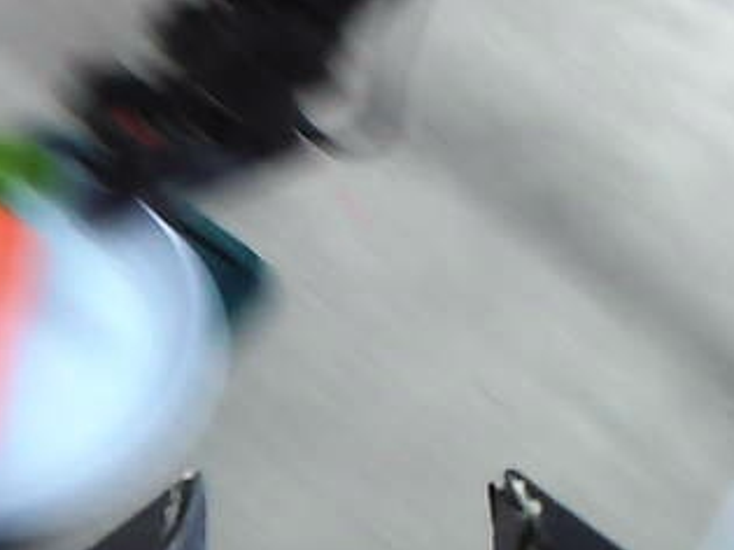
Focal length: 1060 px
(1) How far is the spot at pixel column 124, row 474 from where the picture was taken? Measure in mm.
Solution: Looks like 449 mm.
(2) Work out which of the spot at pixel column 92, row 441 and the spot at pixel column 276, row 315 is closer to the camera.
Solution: The spot at pixel column 92, row 441 is nearer.
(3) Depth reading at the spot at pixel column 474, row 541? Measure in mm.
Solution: 468 mm.
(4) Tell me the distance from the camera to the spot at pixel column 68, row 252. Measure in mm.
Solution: The camera is 521 mm from the spot at pixel column 68, row 252.
